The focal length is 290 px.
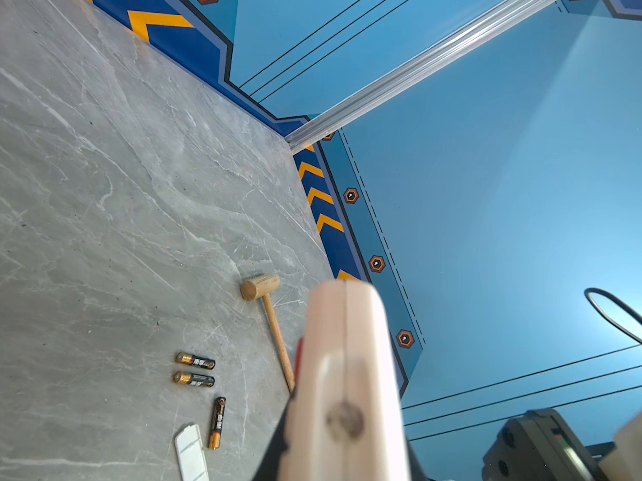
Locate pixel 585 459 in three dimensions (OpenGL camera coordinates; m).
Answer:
(0.126, -0.097, -0.136)

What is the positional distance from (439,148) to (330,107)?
326 mm

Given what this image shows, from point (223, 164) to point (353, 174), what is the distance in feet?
1.387

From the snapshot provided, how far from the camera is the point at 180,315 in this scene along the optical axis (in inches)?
13.22

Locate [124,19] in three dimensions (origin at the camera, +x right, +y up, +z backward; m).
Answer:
(-0.291, 0.309, -0.442)

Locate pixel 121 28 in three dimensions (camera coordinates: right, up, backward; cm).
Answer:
(-27.5, 27.5, -41.3)

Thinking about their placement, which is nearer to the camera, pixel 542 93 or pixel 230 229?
pixel 230 229

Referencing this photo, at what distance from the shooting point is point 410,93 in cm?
78.0

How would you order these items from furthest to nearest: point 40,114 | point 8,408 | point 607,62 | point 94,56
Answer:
point 607,62 > point 94,56 > point 40,114 > point 8,408

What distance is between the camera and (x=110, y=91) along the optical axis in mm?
358

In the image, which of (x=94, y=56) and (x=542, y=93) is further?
(x=542, y=93)

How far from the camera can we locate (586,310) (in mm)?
620

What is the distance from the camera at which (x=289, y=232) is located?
643 millimetres

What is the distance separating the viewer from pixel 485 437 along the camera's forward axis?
69.6 cm

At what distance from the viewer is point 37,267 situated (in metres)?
0.240

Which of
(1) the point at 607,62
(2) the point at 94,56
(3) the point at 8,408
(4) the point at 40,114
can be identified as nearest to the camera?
(3) the point at 8,408

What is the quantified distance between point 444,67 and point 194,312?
0.799 meters

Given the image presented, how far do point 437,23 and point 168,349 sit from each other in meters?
0.796

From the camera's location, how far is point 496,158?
0.694 metres

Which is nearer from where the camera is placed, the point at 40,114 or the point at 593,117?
the point at 40,114

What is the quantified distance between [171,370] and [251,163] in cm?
40.2

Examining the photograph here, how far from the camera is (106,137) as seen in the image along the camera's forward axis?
0.332m

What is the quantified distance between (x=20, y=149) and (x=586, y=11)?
1.030 meters
